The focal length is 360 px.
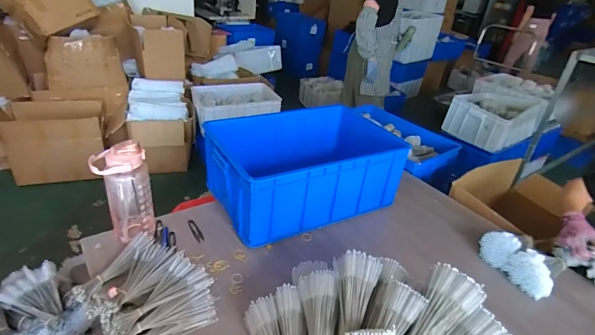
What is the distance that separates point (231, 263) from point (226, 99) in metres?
1.947

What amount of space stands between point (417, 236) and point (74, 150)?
6.746ft

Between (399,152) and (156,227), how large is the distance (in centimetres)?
79.4

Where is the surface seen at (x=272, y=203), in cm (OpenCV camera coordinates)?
(-7.0, 10.1, 101.6)

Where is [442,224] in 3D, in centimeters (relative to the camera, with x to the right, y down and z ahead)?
(48.6, 18.9, 121.9)

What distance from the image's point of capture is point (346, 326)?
702 millimetres

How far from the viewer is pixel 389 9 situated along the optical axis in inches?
94.45

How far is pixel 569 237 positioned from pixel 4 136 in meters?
2.651

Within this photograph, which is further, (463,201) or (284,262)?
(463,201)

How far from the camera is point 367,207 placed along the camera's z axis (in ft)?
4.108

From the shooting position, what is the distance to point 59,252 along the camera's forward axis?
74.91 inches

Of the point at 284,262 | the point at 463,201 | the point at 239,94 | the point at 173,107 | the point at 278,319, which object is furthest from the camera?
the point at 239,94

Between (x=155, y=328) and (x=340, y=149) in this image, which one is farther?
(x=340, y=149)

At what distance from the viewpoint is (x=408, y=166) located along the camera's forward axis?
156.6 cm

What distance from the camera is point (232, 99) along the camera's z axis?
9.116 feet

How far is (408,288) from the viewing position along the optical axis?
2.371ft

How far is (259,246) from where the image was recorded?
107.5cm

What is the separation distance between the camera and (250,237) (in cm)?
103.8

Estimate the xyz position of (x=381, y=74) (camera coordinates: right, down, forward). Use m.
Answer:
(0.597, -0.663, 2.596)

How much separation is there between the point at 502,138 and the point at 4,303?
8.178ft

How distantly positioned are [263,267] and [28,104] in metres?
2.272

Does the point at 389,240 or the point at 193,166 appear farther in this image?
the point at 193,166

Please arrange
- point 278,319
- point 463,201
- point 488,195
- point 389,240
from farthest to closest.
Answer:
point 488,195, point 463,201, point 389,240, point 278,319
